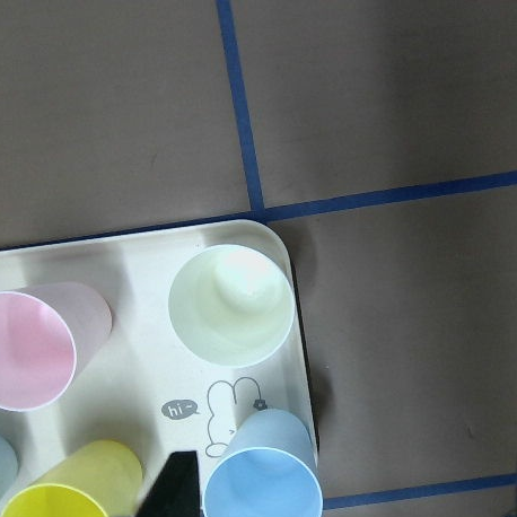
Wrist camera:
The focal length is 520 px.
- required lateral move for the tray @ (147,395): left
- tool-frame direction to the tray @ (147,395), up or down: down
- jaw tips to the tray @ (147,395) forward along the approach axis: 0.244 m
